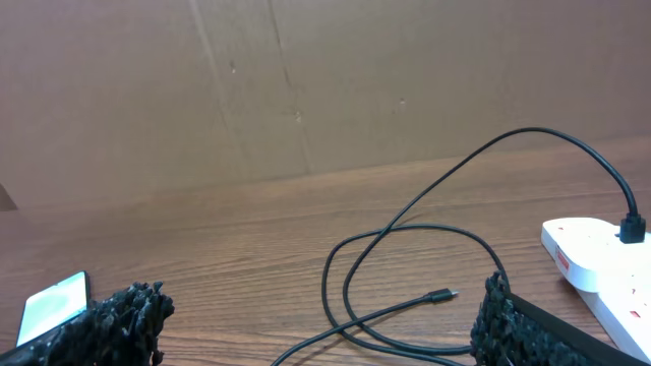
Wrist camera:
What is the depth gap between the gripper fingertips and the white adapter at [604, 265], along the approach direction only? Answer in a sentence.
The remaining forward travel before the fingers are even with the white adapter at [604, 265] is 13.0 centimeters.
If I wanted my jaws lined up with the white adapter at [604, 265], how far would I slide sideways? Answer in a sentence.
In the left-right direction, the white adapter at [604, 265] is displaced from the claw by 21.5 centimeters right.
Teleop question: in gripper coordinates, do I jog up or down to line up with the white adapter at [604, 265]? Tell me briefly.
Go down.
